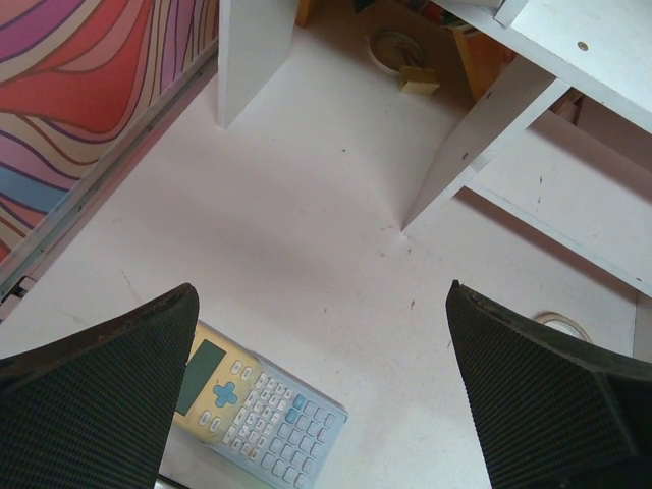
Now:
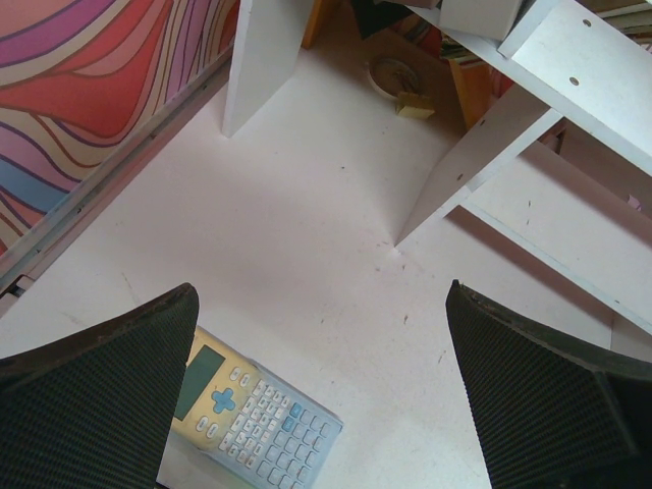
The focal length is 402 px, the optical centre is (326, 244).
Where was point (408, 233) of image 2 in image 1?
[414, 216]
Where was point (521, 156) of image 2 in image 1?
[530, 129]
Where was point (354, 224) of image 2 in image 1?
[356, 209]
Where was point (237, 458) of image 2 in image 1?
[241, 451]
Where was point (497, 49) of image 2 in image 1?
[494, 17]
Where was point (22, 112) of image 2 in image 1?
[8, 114]
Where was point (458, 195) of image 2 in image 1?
[463, 175]
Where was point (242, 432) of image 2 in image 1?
[245, 425]
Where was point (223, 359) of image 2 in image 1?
[224, 352]
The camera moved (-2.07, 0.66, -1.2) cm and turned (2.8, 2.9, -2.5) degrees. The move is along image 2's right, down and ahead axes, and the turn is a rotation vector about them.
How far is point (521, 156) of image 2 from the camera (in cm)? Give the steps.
Match in image 1: (530, 129)
Lens distortion: small
Without the rotation = (530, 129) rotated by (-2.8, -2.9, 2.5) degrees = (507, 161)
Shift in x = 507 - 521 = -14 px
Pixels from centre = 507 - 326 = 181 px
Depth = (focal length · move right - pixels from centre · move ahead) / shift = (402 · (-2.07) - 181 · (-1.2)) / (-14) = (-832.14 - (-217.2)) / (-14) = -614.94 / (-14) = 43.9 cm
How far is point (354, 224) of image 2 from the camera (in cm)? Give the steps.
Match in image 1: (356, 209)
Lens distortion: small
Without the rotation = (356, 209) rotated by (-2.8, -2.9, 2.5) degrees = (337, 230)
Shift in x = 337 - 354 = -17 px
Pixels from centre = 337 - 326 = 11 px
Depth = (focal length · move right - pixels from centre · move ahead) / shift = (402 · (-2.07) - 11 · (-1.2)) / (-17) = (-832.14 - (-13.2)) / (-17) = -818.94 / (-17) = 48.2 cm
